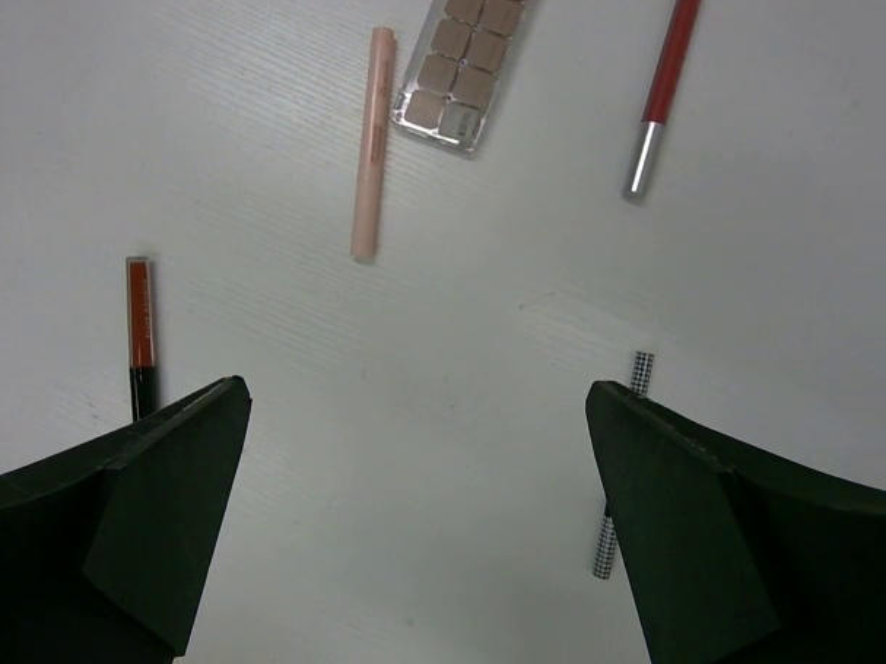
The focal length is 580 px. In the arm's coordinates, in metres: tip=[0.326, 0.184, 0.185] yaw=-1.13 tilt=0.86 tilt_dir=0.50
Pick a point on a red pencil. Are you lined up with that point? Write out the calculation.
Red pencil: pixel (686, 10)
Going straight down, the gripper lands at: (443, 350)
Gap right in the picture ≈ 0.133 m
Gap up in the picture ≈ 0.182 m
Picture right, in the arm's axes = (cos(yaw), sin(yaw)) = (cos(-1.13), sin(-1.13)) = (0.427, -0.904)
Picture up, in the arm's axes = (-sin(yaw), cos(yaw)) = (0.904, 0.427)
Move = gap right × picture right + gap up × picture up = 0.133 × (0.427, -0.904) + 0.182 × (0.904, 0.427) = (0.221, -0.043) m
New position = tip + move = (0.326, 0.184) + (0.221, -0.043) = (0.547, 0.141) m
Distance to move = √(0.221² + (-0.043)²) = 0.225 m
Lined up (within 0.02 m)? 0.225 ≥ 0.02, so no
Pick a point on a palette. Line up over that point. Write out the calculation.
Palette: pixel (443, 102)
Going straight down, the gripper lands at: (443, 350)
Gap right in the picture ≈ 0.002 m
Gap up in the picture ≈ 0.138 m
Picture right, in the arm's axes = (cos(yaw), sin(yaw)) = (cos(-1.13), sin(-1.13)) = (0.427, -0.904)
Picture up, in the arm's axes = (-sin(yaw), cos(yaw)) = (0.904, 0.427)
Move = gap right × picture right + gap up × picture up = 0.002 × (0.427, -0.904) + 0.138 × (0.904, 0.427) = (0.126, 0.057) m
New position = tip + move = (0.326, 0.184) + (0.126, 0.057) = (0.452, 0.241) m
Distance to move = √(0.126² + 0.057²) = 0.138 m
Lined up to begin with (within 0.02 m)? 0.138 ≥ 0.02, so no
